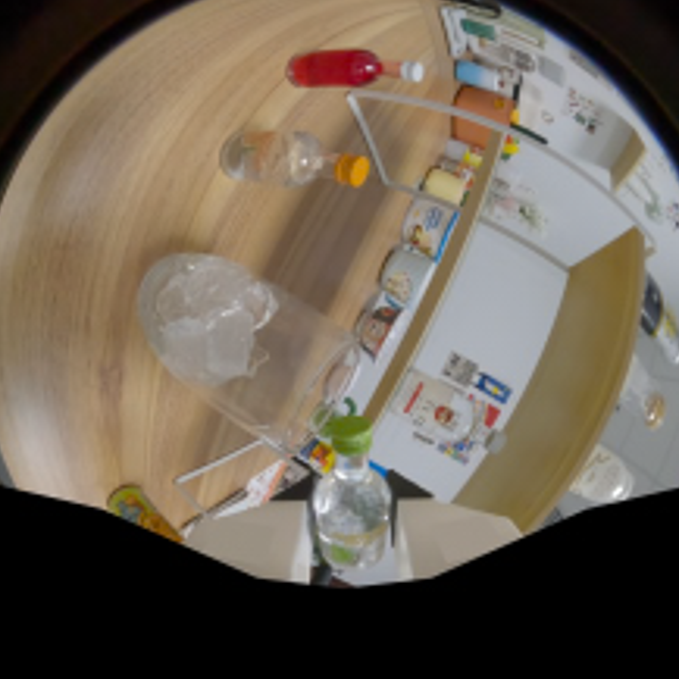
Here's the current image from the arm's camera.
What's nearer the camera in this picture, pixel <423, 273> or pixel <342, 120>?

That's pixel <342, 120>.

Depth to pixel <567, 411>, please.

Roughly 18 cm from the viewpoint.

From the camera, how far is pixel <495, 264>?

174 cm.

